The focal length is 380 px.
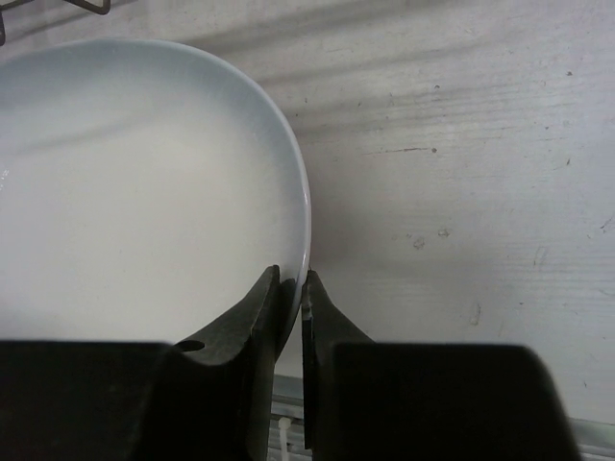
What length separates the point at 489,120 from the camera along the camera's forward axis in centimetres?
20.1

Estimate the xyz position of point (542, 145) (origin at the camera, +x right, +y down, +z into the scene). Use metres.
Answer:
(0.122, -0.047, 0.194)

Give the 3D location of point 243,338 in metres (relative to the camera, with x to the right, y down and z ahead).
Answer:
(-0.014, 0.022, 0.079)

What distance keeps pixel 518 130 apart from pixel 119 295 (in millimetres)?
237

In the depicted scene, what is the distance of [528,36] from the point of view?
188mm

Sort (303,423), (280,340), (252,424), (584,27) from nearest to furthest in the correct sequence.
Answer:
(252,424) → (280,340) → (584,27) → (303,423)

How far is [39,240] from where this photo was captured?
227mm

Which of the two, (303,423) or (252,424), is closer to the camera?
(252,424)

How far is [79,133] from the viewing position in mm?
216

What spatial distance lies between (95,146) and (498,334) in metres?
0.26

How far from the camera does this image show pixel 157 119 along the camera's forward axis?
203 mm

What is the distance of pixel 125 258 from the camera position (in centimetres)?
21.4

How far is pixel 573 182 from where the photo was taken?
0.19 m

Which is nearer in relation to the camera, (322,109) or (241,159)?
(241,159)

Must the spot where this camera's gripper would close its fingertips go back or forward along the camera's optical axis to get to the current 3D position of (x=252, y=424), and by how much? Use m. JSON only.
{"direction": "back", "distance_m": 0.080}

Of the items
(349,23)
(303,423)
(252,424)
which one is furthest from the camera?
(303,423)

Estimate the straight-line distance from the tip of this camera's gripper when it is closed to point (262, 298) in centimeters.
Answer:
4.2

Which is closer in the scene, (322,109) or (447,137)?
(447,137)

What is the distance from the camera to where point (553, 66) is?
0.612 feet

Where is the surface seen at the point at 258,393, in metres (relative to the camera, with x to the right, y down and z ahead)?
(-0.010, 0.032, 0.077)

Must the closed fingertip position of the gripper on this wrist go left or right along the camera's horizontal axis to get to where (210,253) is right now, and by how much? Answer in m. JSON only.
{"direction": "left", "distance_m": 0.044}

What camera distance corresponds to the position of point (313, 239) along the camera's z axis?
25.1 cm

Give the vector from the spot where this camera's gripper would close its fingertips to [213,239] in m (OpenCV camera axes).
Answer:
(-0.043, -0.015, 0.047)

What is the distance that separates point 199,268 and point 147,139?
77mm

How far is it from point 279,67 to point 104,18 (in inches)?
6.10

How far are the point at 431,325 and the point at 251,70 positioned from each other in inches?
7.86

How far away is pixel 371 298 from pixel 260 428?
0.17m
